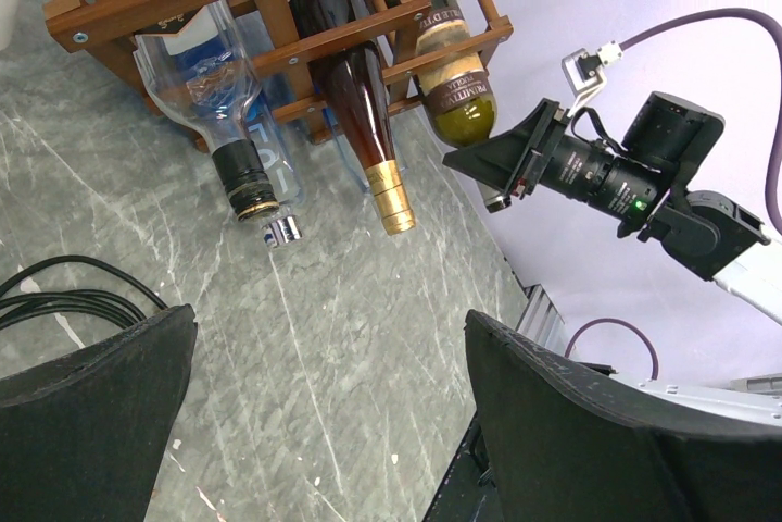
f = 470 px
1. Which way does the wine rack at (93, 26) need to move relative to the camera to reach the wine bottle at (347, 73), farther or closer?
Farther
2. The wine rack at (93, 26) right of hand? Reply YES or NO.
NO
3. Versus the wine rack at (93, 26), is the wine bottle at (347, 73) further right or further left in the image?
Right
